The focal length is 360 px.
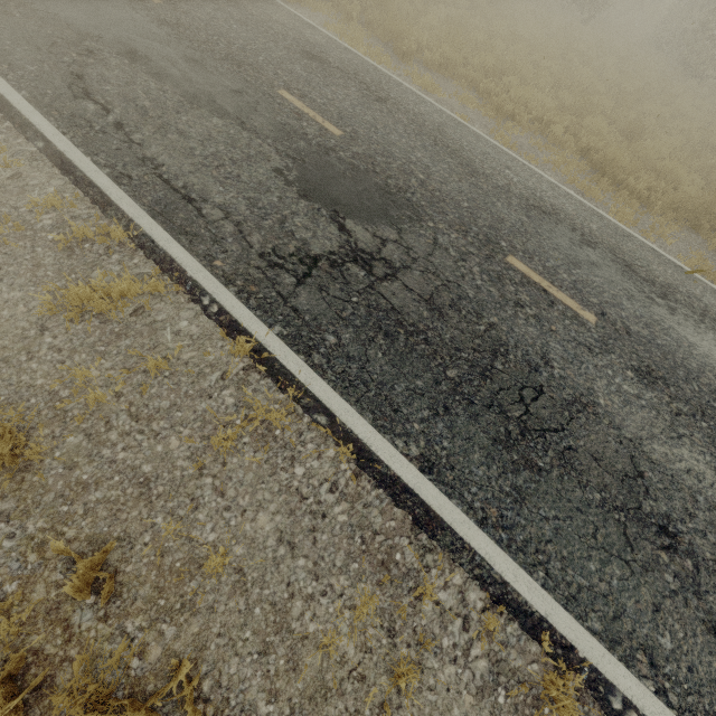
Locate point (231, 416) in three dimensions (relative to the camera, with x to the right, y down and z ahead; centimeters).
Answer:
(-117, 54, 331)

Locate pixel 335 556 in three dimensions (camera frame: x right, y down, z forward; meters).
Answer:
(-0.19, 1.61, 2.91)

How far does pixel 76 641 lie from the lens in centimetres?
229

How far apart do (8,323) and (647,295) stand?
27.2ft

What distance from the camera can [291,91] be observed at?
21.2 feet

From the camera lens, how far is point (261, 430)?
3.30 m

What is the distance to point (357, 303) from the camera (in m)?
4.16

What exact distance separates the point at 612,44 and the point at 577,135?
1397 cm

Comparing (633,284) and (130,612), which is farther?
(633,284)

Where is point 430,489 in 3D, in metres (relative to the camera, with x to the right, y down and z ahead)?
(0.65, 1.19, 3.24)

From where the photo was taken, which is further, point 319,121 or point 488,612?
point 319,121

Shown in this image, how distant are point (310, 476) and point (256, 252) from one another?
2642mm

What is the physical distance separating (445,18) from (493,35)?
71.2 inches

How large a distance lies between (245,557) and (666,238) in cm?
973

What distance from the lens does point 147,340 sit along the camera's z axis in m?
3.50

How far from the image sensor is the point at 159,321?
11.9 feet

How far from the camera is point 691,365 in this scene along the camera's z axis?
504 centimetres

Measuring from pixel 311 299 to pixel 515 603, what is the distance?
11.2 ft

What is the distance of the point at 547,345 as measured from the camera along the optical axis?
4520mm

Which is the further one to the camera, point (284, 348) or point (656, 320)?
point (656, 320)

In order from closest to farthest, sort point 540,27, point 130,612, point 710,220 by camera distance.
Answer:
point 130,612
point 710,220
point 540,27

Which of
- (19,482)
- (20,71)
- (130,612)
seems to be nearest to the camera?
(130,612)

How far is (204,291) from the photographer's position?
151 inches
